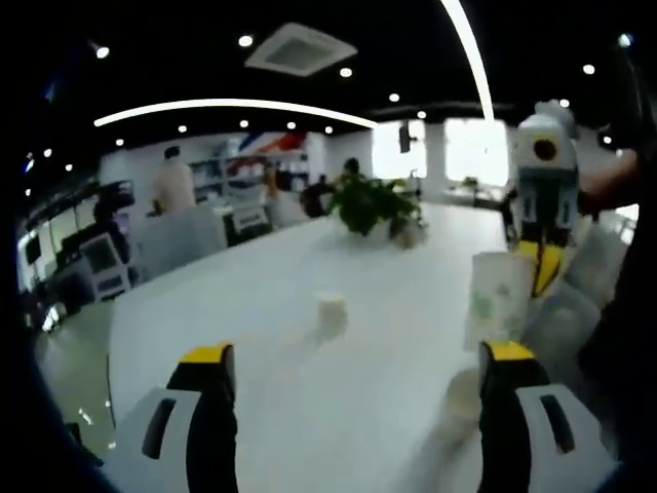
Looking through the camera, the spot at 346,145 is about 6.01 m away.
The camera is separated from the spot at 311,271 by 0.72 m.
Weighing the spot at 396,358 against the spot at 396,401 for camera distance, the nearer is the spot at 396,401.
Judging by eye, the spot at 284,160 is 5.28 m from the camera.
Seen from the camera, the spot at 504,277 lies at a depth of 0.14 m.
In this image, the depth of the spot at 399,268 is roughly 0.71 m.
